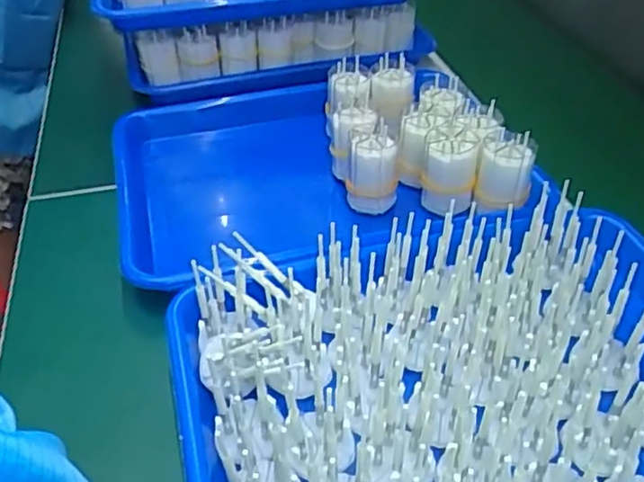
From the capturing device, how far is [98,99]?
38.44 inches

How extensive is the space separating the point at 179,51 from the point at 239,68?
2.46 inches

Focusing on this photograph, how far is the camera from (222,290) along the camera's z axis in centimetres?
40.5

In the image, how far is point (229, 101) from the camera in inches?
25.38

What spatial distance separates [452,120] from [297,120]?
168mm

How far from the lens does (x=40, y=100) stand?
0.97m

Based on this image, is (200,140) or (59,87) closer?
(200,140)

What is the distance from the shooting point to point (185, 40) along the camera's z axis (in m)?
0.66

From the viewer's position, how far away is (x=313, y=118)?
0.64 metres

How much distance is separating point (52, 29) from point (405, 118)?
2.083 ft

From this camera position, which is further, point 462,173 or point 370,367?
point 462,173

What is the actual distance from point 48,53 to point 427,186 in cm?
68.2

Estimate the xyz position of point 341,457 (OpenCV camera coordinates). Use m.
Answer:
(0.010, 0.116, 0.354)

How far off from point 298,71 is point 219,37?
0.289 feet

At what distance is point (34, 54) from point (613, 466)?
2.965 ft

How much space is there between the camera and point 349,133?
0.54 m

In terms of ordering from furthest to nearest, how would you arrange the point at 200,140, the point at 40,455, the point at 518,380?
the point at 200,140 > the point at 518,380 > the point at 40,455

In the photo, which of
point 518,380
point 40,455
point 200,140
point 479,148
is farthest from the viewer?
point 200,140

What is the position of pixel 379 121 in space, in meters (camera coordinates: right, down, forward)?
(0.045, -0.094, 0.523)

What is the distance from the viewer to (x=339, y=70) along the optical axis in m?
0.62

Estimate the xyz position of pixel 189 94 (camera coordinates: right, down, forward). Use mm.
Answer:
(-131, -145, 653)

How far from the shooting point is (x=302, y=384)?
1.274 ft
